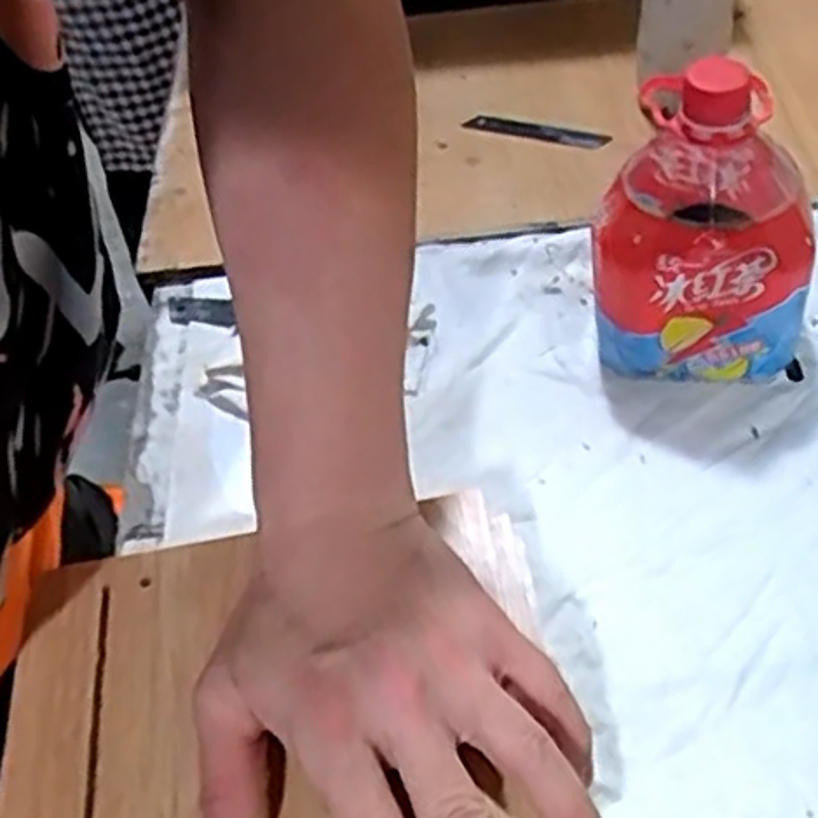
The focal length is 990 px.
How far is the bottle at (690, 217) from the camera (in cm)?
49.5
